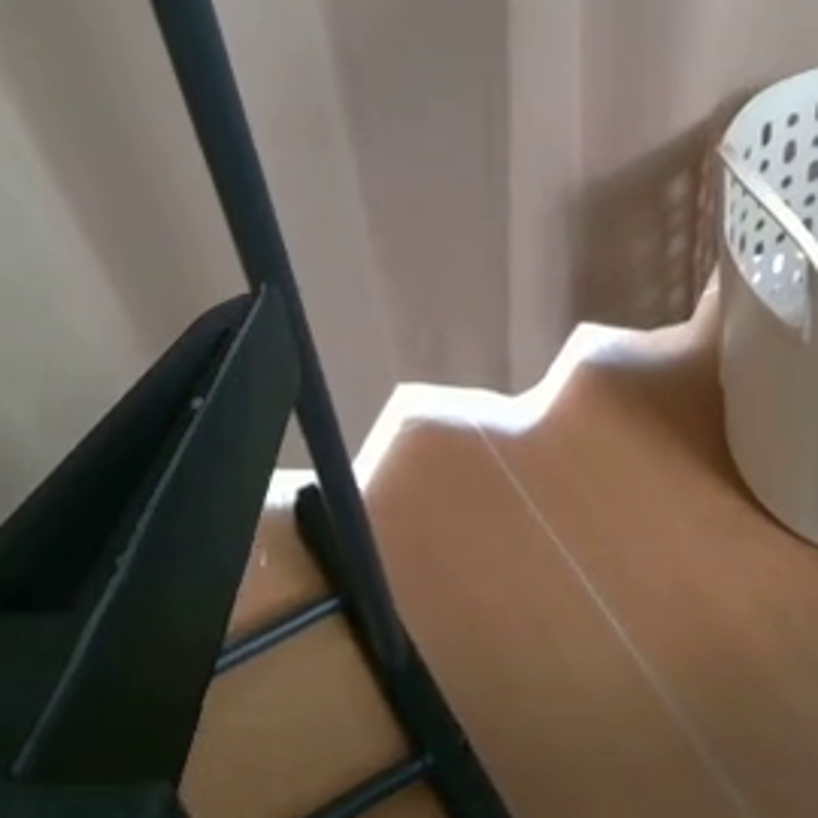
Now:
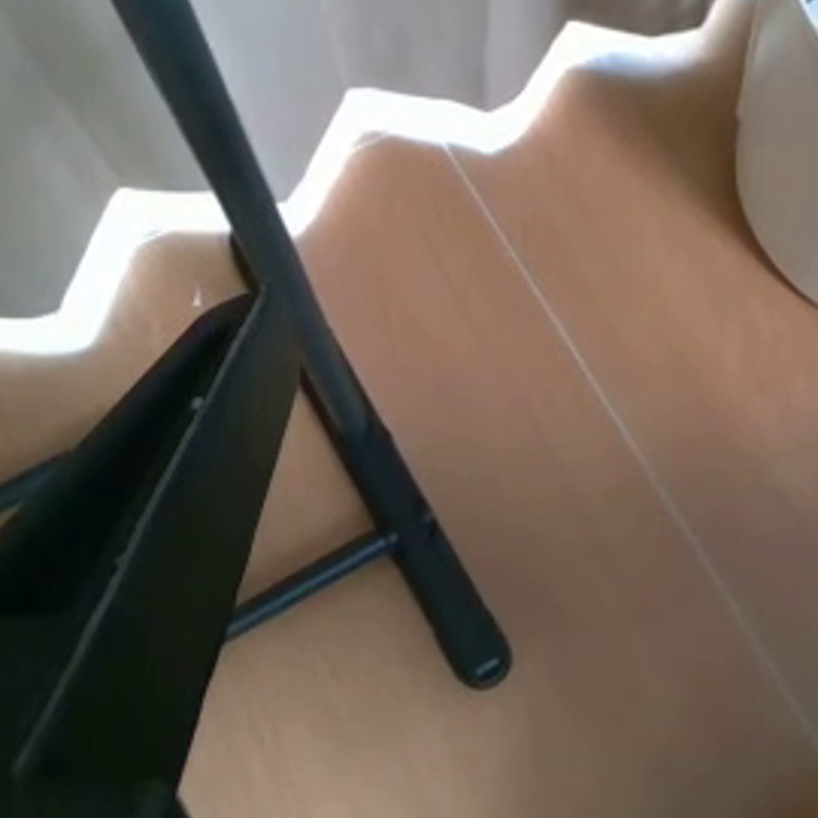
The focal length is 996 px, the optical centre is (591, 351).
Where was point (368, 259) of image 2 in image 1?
[413, 523]
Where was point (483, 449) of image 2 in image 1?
[512, 682]
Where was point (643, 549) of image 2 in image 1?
[663, 769]
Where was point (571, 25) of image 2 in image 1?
[580, 327]
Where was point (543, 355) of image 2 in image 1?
[565, 597]
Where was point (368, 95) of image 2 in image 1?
[414, 388]
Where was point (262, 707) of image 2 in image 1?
out of view
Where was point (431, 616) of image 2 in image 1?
out of view
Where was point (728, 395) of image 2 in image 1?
[733, 624]
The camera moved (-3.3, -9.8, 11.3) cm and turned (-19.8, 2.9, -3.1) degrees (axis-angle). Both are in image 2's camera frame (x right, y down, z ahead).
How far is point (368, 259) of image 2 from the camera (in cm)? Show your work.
In image 1: (413, 523)
Lens distortion: small
With the camera's turn undone = (413, 523) rotated by (19.8, -2.9, 3.1) degrees = (360, 164)
Parallax in y = 164 - 259 = -95 px
Pixels from centre = 164 - 351 = -187 px
Depth = (focal length * move down - pixels from centre * move ahead) / parallax = (996 * (-9.8) - (-187) * 11.3) / (-95) = (-9760.8 - (-2113.1)) / (-95) = -7647.7 / (-95) = 80.5 cm
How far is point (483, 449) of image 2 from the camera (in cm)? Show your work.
In image 1: (512, 682)
Lens distortion: small
With the camera's turn undone = (512, 682) rotated by (19.8, -2.9, 3.1) degrees = (458, 321)
Parallax in y = 321 - 449 = -128 px
Pixels from centre = 321 - 351 = -30 px
Depth = (focal length * move down - pixels from centre * move ahead) / parallax = (996 * (-9.8) - (-30) * 11.3) / (-128) = (-9760.8 - (-339)) / (-128) = -9421.8 / (-128) = 73.6 cm
